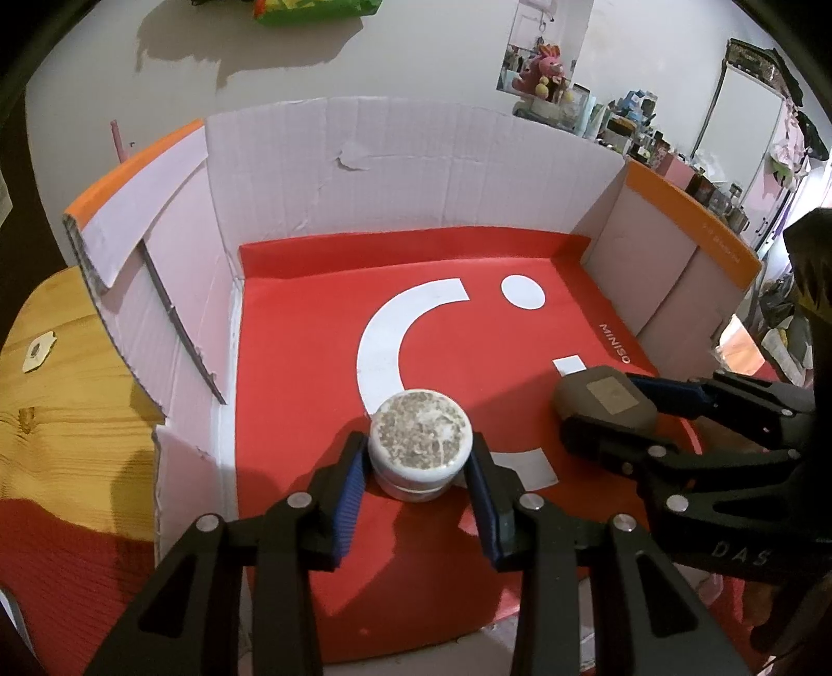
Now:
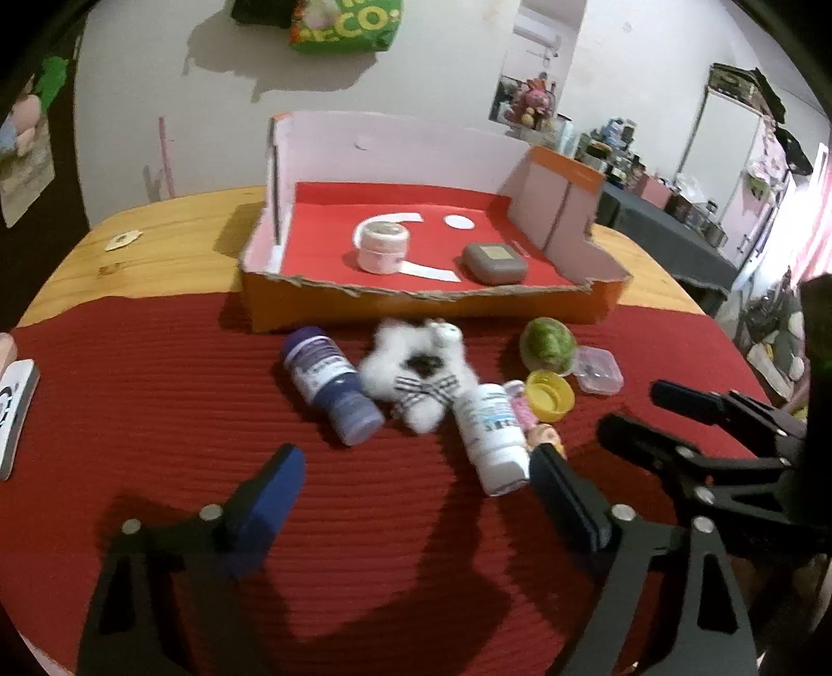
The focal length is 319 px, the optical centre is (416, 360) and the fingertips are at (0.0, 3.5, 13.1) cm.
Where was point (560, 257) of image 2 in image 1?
[665, 356]
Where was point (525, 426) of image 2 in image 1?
out of view
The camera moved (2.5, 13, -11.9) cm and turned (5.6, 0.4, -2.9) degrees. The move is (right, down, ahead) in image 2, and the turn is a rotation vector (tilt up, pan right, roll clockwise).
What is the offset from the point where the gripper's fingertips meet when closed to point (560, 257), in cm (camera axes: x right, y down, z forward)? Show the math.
In image 1: (665, 356)
Lens distortion: too large to triangulate
Depth by eye ~ 29.4 cm
Right of the camera ~ 14.9 cm
Down from the camera ~ -10.7 cm
From the fingertips = (right, down, depth) - fingertips = (14.9, -10.7, 29.4) - (0.0, 3.5, 13.1) = (14.9, -14.2, 16.3) cm
Would the fingertips close on that exact spot? no
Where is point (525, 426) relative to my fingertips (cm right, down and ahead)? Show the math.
In image 1: out of view, so can't triangulate
Depth by eye ~ 15.3 cm
Right of the camera ~ 5.5 cm
Down from the camera ~ 3.3 cm
From the fingertips = (right, down, depth) - fingertips = (5.5, 3.3, 15.3) - (0.0, 3.5, 13.1) = (5.5, -0.2, 2.2) cm
Would the fingertips close on that exact spot? no
